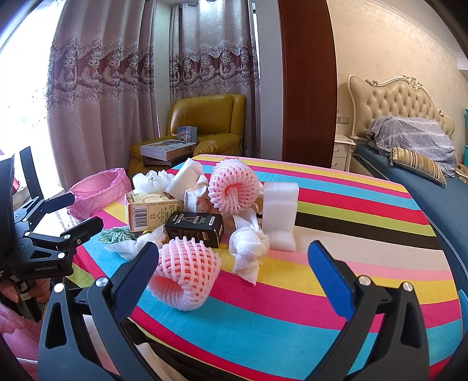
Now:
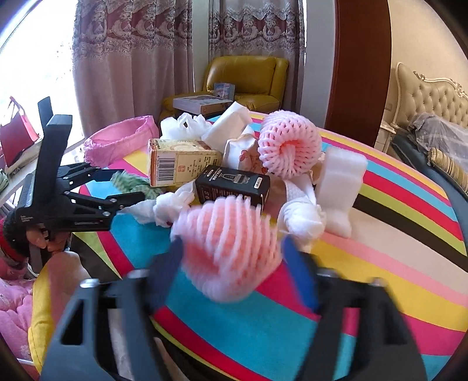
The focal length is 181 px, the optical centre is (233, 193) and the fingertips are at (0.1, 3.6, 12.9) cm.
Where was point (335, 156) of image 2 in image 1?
[269, 190]
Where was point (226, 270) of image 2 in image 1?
[187, 288]
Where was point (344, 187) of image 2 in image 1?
[281, 212]
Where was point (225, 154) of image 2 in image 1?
[185, 201]
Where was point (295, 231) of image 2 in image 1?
[241, 252]
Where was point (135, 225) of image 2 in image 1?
[121, 260]
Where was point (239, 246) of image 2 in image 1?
[193, 270]
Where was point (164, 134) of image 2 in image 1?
[136, 188]
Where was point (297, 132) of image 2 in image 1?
[235, 177]
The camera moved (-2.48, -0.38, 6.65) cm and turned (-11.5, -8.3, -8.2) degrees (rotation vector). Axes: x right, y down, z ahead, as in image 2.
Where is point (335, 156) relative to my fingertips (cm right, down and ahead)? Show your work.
In image 1: (269, 190)
Lens distortion: too large to triangulate
Depth ~ 18.8 cm
Right of the camera ~ 12.1 cm
Down from the camera ~ -4.4 cm
Offset = (right, down, depth) - fingertips = (12.1, -4.4, 18.8) - (0.1, 3.6, 12.9) = (12.0, -8.0, 5.9) cm
Between the fingers? no
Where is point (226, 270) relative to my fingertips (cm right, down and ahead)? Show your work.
In image 1: (187, 288)
Lens distortion: too large to triangulate
Depth ~ 11.1 cm
Right of the camera ~ -0.5 cm
Down from the camera ~ 5.1 cm
Offset = (right, down, depth) - fingertips = (-0.5, 5.1, 11.1) - (0.1, 3.6, 12.9) = (-0.6, 1.5, -1.8) cm
Between the fingers? yes
